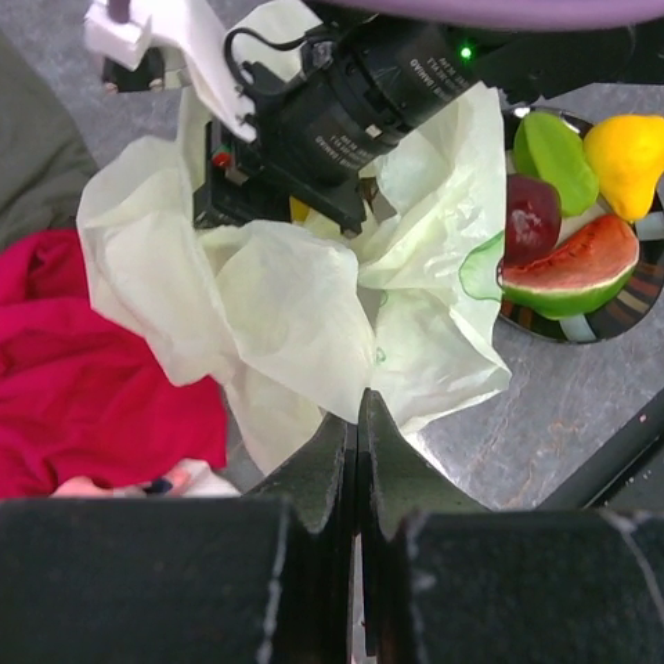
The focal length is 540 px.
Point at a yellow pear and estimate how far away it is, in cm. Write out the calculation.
Position in the image: (628, 148)
Endpoints: (630, 115), (630, 220)
Apparent size = 220 − 115 = 105 px
Actual size ≈ 8.9 cm
Distance from the camera = focal length × actual size / apparent size = 540 × 8.9 / 105 = 45.8 cm
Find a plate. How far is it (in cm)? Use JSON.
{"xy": [635, 300], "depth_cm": 47.8}
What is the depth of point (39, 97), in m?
0.409
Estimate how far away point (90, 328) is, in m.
0.358
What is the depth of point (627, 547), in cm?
3.3
